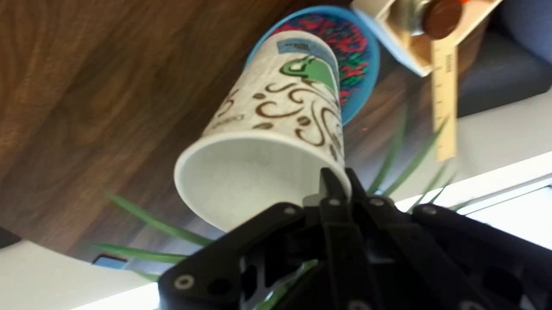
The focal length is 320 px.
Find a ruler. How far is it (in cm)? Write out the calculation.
Position in the image: (443, 46)
Edge pixels: (432, 98), (457, 98)
Size in pixels = 457 - 432 = 25 px
Real size: about 3.3 cm
Distance = focal length * real size / size in pixels = 320 * 3.3 / 25 = 42.2 cm
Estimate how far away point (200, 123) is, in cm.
43.9
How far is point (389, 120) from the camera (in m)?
0.542
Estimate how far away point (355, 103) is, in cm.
43.1
